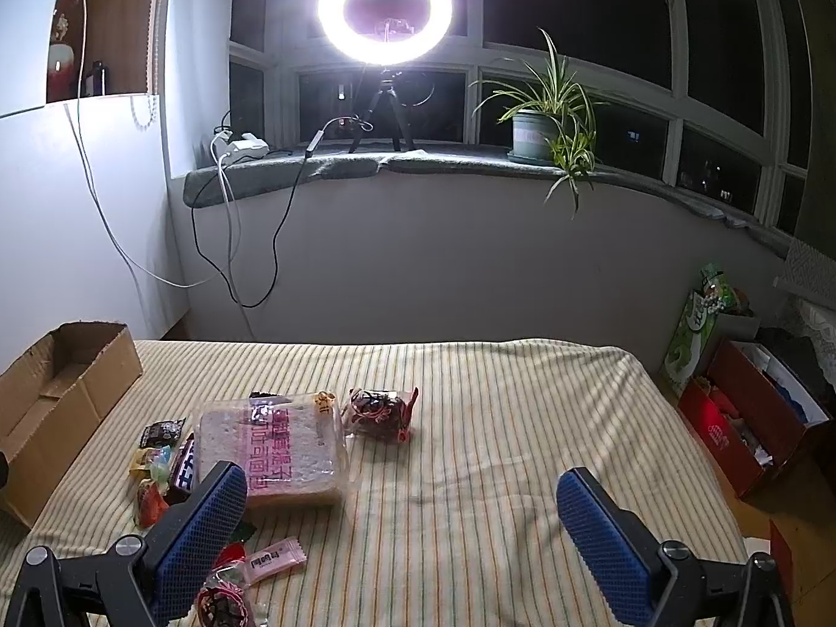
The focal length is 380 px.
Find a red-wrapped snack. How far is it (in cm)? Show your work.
Location: (381, 414)
Opposite edges: (346, 403), (411, 416)
Size in pixels = sqrt((411 - 346)^2 + (416 - 403)^2) = 66 px
Physical size: about 5.4 cm
Depth = focal length * physical size / size in pixels = 380 * 5.4 / 66 = 31.1 cm
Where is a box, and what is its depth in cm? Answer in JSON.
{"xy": [699, 332], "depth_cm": 64.2}
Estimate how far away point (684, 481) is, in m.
0.245
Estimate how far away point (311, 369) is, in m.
0.389
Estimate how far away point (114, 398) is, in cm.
32.4
